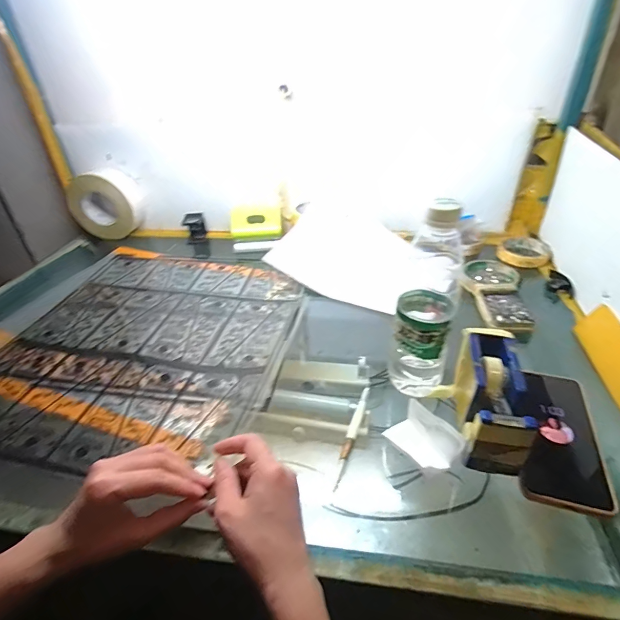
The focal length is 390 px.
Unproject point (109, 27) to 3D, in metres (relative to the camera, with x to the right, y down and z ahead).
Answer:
(-0.289, -0.407, 0.557)

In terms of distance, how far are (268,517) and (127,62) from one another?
0.709 meters

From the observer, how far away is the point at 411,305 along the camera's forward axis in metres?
0.445

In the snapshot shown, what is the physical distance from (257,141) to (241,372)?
60.8cm

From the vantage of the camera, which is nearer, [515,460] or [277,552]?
[277,552]

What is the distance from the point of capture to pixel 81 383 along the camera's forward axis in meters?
0.509

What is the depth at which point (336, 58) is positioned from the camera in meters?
0.807

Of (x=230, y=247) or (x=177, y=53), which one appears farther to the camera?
(x=230, y=247)

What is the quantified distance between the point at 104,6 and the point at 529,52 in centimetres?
65.6

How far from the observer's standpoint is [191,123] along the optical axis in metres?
0.803

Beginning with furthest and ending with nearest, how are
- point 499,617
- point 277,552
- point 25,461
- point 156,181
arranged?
point 156,181
point 25,461
point 499,617
point 277,552

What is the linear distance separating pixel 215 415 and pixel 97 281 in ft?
1.477

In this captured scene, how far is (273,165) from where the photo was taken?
3.082 ft

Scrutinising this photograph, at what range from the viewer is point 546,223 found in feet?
2.404

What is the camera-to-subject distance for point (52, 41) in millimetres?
595

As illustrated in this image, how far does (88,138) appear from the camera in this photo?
823mm

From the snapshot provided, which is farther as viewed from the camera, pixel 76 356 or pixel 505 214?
pixel 505 214

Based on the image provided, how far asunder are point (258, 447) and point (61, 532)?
0.164 m

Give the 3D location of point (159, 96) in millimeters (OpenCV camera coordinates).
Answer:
(-279, -396, 718)

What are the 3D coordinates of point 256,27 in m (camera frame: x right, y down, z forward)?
(-0.096, -0.505, 0.693)

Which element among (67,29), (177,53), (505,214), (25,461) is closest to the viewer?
(25,461)

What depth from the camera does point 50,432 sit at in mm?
442

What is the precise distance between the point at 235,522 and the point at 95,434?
0.236 meters
